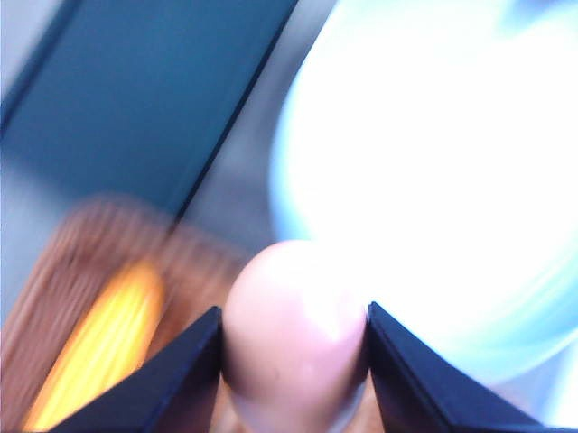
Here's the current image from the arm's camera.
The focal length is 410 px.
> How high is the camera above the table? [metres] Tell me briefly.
It's 0.292 meters up.
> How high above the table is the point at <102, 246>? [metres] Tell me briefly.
Its height is 0.053 meters.
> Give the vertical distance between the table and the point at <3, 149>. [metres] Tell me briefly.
Its height is 0.000 meters.
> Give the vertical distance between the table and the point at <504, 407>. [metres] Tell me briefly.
Its height is 0.220 meters.
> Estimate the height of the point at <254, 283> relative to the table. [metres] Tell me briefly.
Its height is 0.193 meters.
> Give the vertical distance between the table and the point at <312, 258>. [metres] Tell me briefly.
Its height is 0.191 meters.
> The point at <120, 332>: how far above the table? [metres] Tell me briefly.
It's 0.046 meters up.
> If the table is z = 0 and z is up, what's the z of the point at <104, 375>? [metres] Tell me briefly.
Its height is 0.050 meters.
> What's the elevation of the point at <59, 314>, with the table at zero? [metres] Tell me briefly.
Its height is 0.035 meters.
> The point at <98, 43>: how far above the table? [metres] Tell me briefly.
It's 0.000 meters up.
